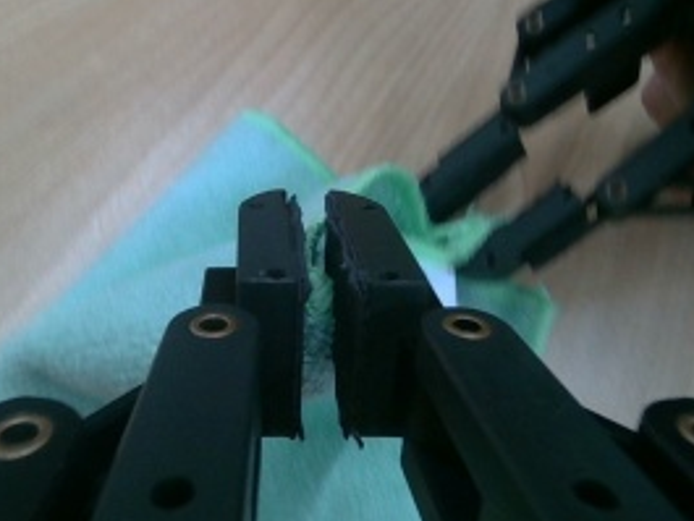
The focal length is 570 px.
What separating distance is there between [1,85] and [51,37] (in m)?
0.029

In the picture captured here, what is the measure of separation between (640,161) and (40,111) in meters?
0.188

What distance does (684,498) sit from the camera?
2.27 inches

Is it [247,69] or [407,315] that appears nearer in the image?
[407,315]

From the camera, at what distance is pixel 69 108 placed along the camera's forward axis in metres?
0.190

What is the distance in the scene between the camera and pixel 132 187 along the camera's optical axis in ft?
0.606

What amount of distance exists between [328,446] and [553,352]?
9.5 centimetres

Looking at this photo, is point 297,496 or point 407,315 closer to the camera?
point 407,315

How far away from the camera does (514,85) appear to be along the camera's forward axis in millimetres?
185

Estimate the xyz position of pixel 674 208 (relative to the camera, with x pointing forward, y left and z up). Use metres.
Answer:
(0.162, -0.085, 0.014)

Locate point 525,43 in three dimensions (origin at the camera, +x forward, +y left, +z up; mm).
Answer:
(188, -56, 69)

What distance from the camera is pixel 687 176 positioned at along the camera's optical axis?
160mm

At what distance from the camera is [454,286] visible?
0.605 ft

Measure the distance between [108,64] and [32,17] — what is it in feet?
0.119

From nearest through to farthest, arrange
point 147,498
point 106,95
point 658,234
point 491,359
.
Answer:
point 147,498
point 491,359
point 106,95
point 658,234

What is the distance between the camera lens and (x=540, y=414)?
61 millimetres

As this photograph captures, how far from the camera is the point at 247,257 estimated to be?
0.089 meters

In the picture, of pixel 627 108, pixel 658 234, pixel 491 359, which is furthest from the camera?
pixel 627 108

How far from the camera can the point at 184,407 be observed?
0.059 m

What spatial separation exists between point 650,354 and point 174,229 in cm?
17.6

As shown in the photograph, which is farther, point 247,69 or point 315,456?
point 247,69

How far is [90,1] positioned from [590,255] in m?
0.222

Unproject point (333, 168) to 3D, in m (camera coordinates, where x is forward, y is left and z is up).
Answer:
(0.214, 0.006, 0.034)
